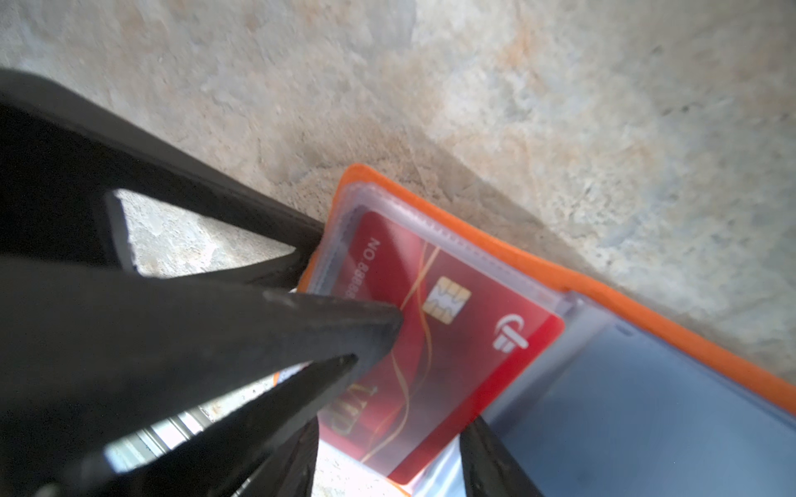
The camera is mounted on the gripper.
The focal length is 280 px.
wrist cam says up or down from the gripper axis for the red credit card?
up
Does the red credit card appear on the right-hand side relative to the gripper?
yes
